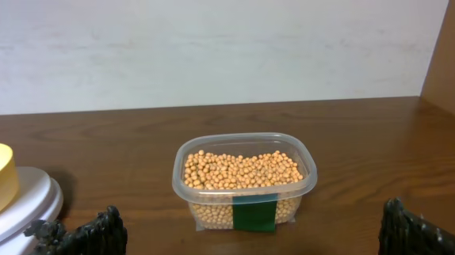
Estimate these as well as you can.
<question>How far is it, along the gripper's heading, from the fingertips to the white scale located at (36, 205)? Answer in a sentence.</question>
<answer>Moving straight along its axis, the tool tip reaches the level of the white scale located at (36, 205) after 0.155 m.</answer>
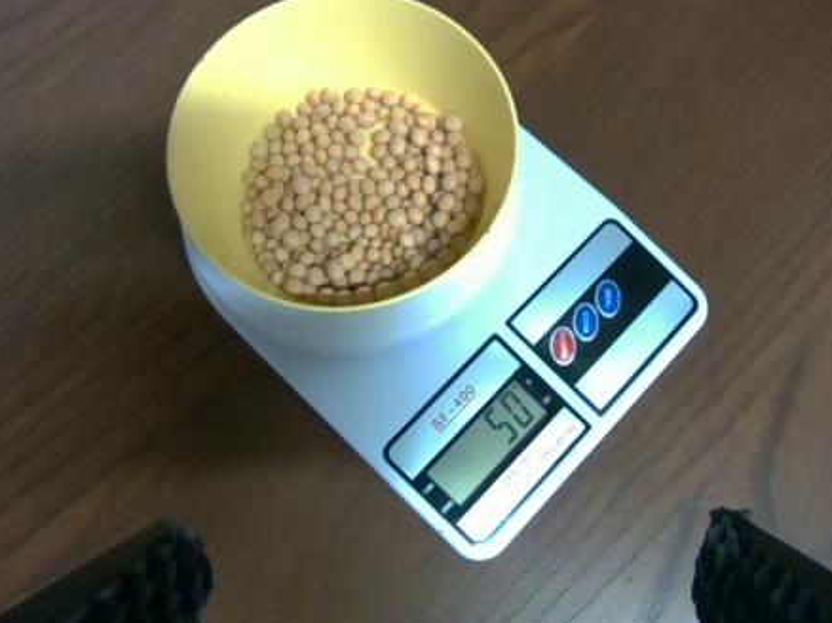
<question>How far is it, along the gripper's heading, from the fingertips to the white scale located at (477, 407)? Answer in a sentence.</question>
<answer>Moving straight along its axis, the tool tip reaches the level of the white scale located at (477, 407) after 0.144 m.</answer>
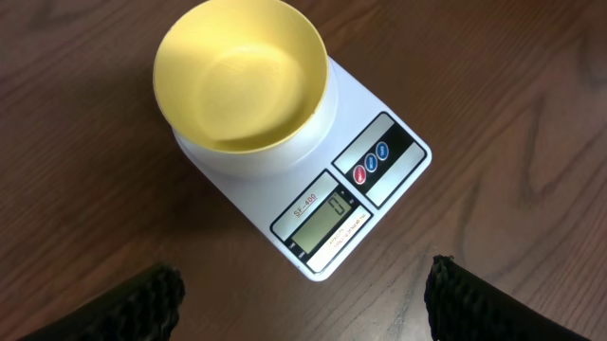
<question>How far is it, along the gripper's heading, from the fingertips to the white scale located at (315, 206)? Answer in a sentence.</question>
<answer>Moving straight along its axis, the tool tip reaches the level of the white scale located at (315, 206) after 0.141 m.</answer>
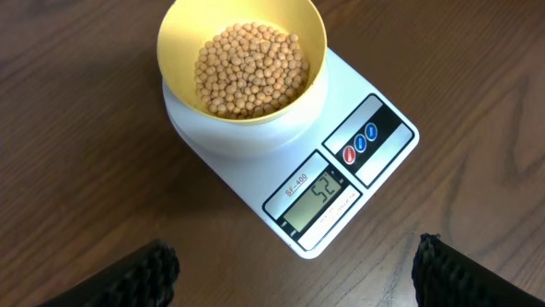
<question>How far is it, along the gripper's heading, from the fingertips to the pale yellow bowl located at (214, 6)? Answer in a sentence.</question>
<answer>Moving straight along its axis, the tool tip reaches the level of the pale yellow bowl located at (214, 6) after 0.188 m.</answer>
